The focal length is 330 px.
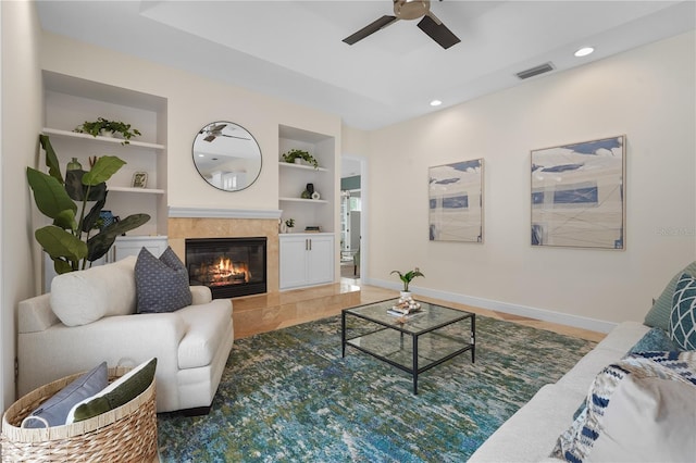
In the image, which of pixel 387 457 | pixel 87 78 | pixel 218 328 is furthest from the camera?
pixel 87 78

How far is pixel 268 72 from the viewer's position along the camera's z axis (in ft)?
11.8

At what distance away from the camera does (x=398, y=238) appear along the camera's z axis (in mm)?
5449

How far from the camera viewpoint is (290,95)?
4.21 meters

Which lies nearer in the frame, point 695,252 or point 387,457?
point 387,457

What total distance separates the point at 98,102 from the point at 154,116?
54 centimetres

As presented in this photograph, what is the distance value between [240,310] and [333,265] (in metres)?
1.76

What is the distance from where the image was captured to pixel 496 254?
4.23 metres

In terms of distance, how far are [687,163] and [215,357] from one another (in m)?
4.19

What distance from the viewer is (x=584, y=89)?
11.5ft

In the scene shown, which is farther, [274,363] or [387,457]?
[274,363]

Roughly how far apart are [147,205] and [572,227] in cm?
481

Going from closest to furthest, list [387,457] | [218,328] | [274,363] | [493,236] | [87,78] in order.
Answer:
[387,457], [218,328], [274,363], [87,78], [493,236]

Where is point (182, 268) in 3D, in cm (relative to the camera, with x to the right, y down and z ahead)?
(-127, 29, 252)

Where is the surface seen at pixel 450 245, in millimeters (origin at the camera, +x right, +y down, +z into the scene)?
(1477, 195, 4727)

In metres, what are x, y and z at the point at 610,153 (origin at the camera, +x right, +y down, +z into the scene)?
(2.65, -0.78, 3.31)

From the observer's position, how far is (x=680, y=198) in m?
2.97

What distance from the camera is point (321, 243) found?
4816mm

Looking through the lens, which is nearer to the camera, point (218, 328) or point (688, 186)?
point (218, 328)

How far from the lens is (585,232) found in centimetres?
348

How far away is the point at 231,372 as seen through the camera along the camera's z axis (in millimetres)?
2422

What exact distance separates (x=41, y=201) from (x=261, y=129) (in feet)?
8.34

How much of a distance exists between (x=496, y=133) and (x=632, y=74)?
4.46 feet
